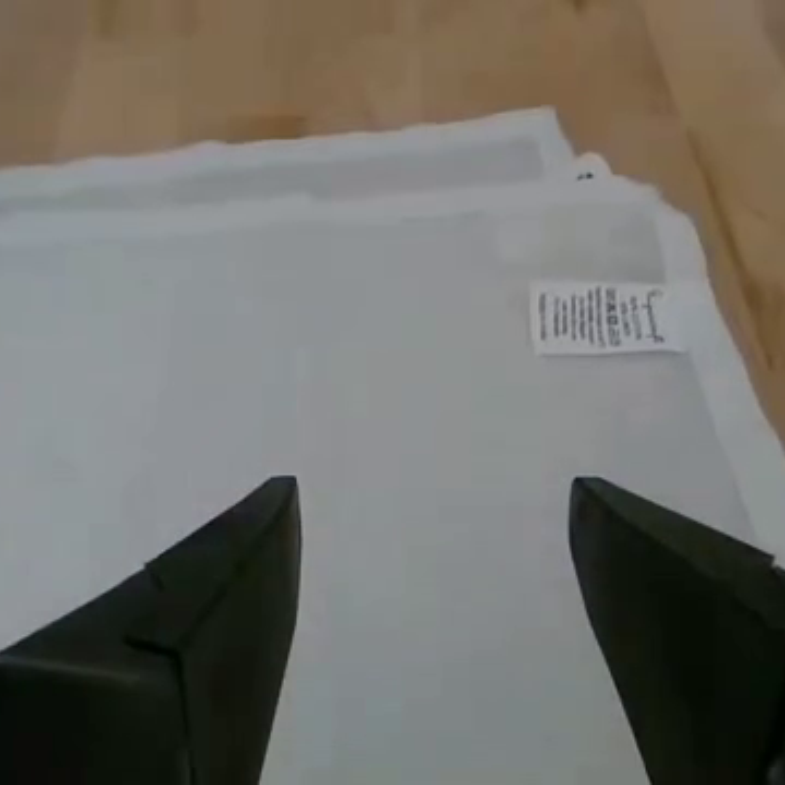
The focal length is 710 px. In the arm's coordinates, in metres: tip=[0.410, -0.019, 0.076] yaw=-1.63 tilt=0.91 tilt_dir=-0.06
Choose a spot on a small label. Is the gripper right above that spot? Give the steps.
Small label: at (609, 319)
Spot straight below the gripper: (417, 644)
Offset right in the image ≈ 0.064 m
Offset up in the image ≈ 0.098 m
Image right, in the arm's axes = (cos(yaw), sin(yaw)) = (cos(-1.63), sin(-1.63)) = (-0.059, -0.998)
Image up, in the arm's axes = (-sin(yaw), cos(yaw)) = (0.998, -0.059)
Move = offset right * image right + offset up * image up = 0.064 * (-0.059, -0.998) + 0.098 * (0.998, -0.059) = (0.094, -0.070) m
Target = tip + move = (0.410, -0.019) + (0.094, -0.070) = (0.504, -0.089) m
Length of the move = sqrt(0.094^2 + (-0.070)^2) = 0.117 m
Lined up (within 0.02 m)? 0.117 >= 0.02, so no
